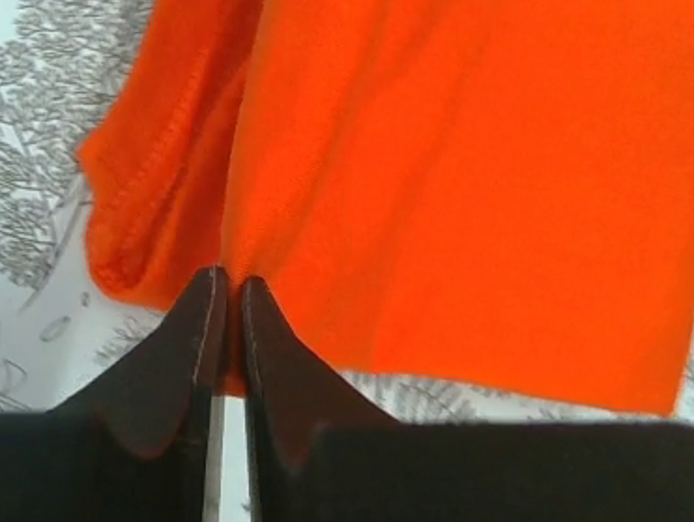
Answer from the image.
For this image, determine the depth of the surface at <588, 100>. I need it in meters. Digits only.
0.24
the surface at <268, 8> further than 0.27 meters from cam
no
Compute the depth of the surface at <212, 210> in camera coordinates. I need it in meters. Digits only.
0.19
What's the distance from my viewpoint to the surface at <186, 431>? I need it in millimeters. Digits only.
74
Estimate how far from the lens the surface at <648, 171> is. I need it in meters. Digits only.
0.26
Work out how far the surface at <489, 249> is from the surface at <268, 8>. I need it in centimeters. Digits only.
12
